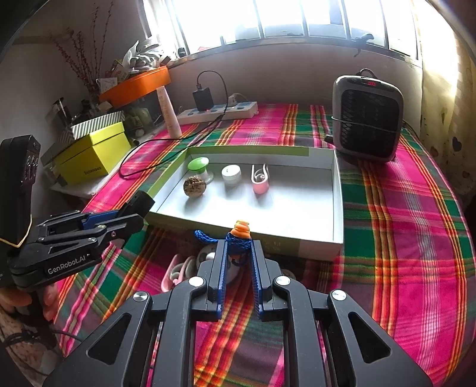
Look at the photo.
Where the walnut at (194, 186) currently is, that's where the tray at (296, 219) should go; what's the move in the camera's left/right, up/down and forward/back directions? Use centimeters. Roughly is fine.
12 cm to the left / 4 cm up / 4 cm forward
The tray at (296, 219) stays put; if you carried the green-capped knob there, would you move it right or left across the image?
right
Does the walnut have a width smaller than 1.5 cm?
no
